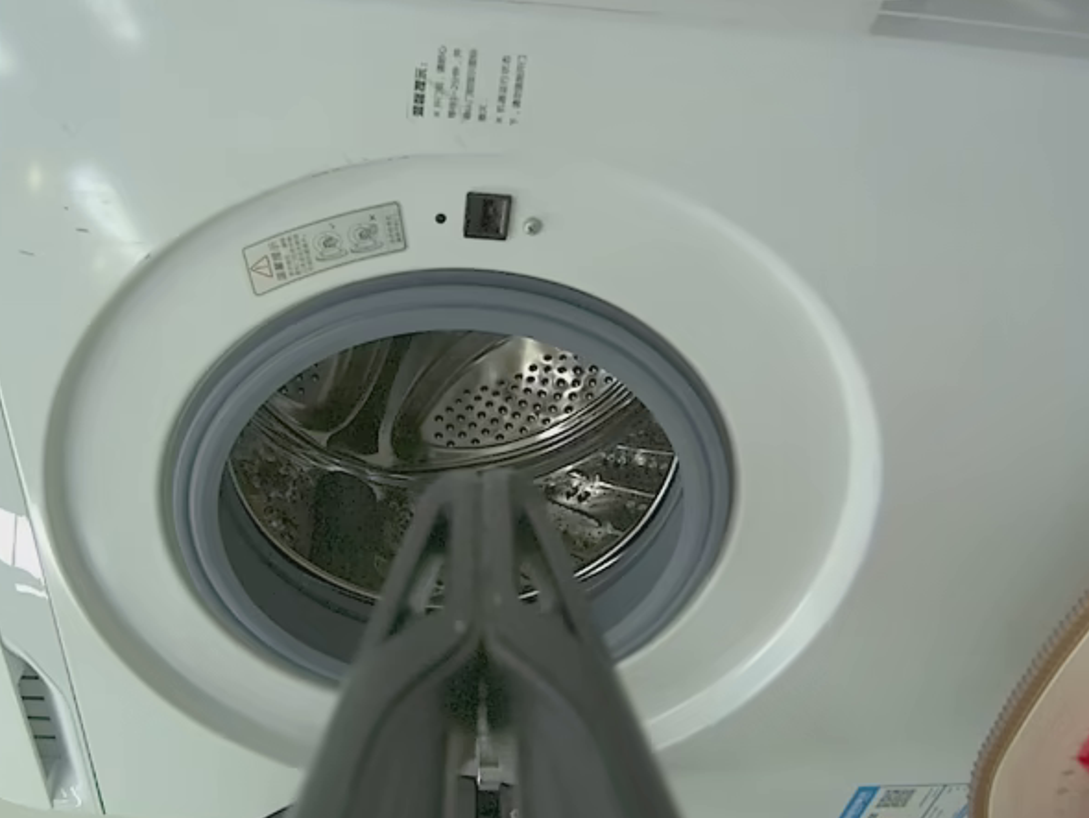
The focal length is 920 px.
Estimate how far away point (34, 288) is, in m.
0.438
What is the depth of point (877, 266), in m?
0.444
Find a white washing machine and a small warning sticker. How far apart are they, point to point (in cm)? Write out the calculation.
White washing machine: at (822, 233), depth ≈ 43.1 cm
Small warning sticker: at (364, 233), depth ≈ 44.4 cm
Difference across the image ≈ 21.7 cm
Depth difference = 44.4 − 43.1 = 1.3 cm
Distance = √(difference across the image² + depth difference²) = √(21.7² + 1.3²) = 21.7 cm
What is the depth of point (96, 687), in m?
0.618
